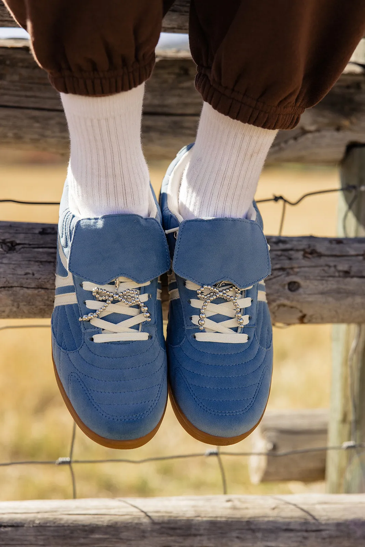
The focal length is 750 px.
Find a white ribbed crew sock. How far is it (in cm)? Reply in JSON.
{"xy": [106, 154], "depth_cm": 68.1}
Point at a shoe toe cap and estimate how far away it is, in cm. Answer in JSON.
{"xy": [223, 404], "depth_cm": 66.5}
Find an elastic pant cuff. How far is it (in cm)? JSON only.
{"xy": [246, 105], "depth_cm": 63.0}
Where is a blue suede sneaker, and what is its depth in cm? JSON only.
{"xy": [217, 320], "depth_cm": 69.8}
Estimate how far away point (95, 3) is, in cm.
57.6
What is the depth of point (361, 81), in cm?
93.0
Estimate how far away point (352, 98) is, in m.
0.937
